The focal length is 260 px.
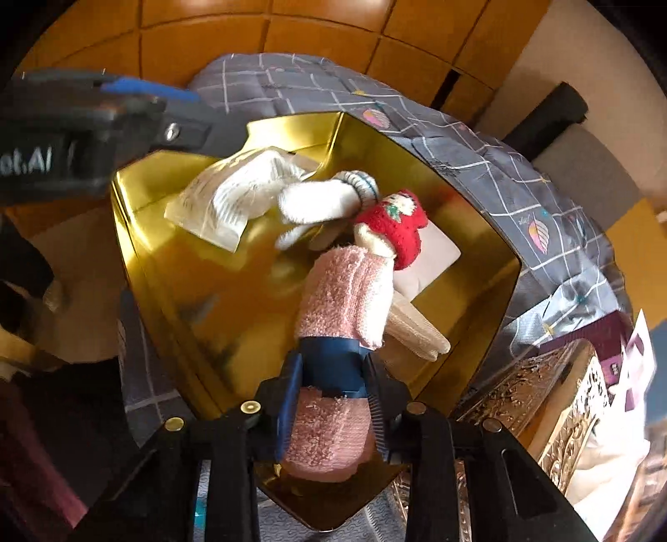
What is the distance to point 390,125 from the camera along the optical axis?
385 millimetres

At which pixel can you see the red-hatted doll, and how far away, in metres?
[394,225], 0.161 metres

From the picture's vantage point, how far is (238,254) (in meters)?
0.190

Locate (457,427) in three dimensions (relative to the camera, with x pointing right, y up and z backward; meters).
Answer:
(0.042, -0.045, -0.069)

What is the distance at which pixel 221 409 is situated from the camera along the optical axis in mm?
135

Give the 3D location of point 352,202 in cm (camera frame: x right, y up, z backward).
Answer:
(1.6, 6.9, -19.0)

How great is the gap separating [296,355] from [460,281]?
197 mm

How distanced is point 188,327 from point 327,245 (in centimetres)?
12.0

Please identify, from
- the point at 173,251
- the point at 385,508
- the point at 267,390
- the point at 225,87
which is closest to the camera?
the point at 267,390

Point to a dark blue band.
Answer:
(334, 362)

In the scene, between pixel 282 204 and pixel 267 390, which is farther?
pixel 282 204

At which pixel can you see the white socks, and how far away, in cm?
(316, 201), 16.2 cm

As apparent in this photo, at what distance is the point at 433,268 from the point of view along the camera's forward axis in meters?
0.209

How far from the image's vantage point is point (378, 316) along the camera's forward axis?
0.132 meters

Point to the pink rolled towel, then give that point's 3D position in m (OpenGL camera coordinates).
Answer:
[345, 292], at (0.007, 0.000, -0.132)

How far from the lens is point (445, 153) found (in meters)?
0.366

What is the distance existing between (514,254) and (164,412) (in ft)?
1.063

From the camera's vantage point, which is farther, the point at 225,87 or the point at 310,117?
the point at 225,87

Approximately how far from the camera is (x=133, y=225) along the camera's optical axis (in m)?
0.174

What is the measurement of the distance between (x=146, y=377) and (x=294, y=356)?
121 millimetres

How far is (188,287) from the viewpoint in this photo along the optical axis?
0.167 metres
